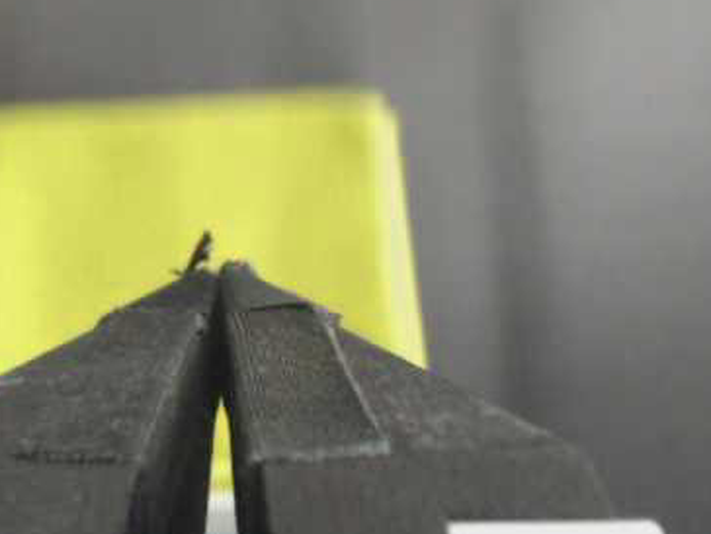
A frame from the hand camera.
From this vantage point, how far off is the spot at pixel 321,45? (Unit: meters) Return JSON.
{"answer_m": 0.500}

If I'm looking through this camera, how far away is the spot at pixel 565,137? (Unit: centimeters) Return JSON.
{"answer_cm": 48.5}

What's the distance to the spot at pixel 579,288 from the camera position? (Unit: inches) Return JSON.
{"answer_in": 17.9}

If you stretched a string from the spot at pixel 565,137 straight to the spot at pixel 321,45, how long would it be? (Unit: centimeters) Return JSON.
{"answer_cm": 10.3}

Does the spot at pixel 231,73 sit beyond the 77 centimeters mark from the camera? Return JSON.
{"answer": false}

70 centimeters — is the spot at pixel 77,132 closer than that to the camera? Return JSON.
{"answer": true}

